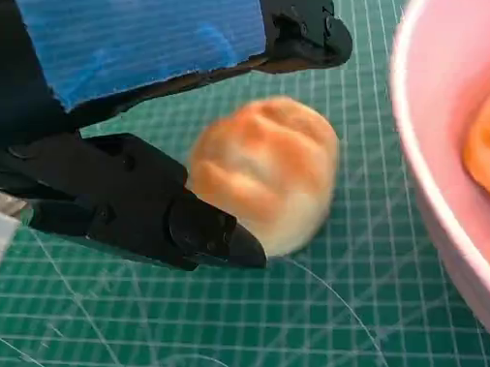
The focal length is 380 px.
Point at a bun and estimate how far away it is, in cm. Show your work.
Position in the image: (263, 162)
Endpoints: (217, 120), (327, 213)
Size in pixels = sqrt((327 - 217)^2 + (213 - 120)^2) = 144 px
True size ≈ 6.2 cm
Distance from the camera = focal length * true size / size in pixels = 380 * 6.2 / 144 = 16.4 cm
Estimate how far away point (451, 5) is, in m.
0.128
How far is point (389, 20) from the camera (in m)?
0.272
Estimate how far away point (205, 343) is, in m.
0.166
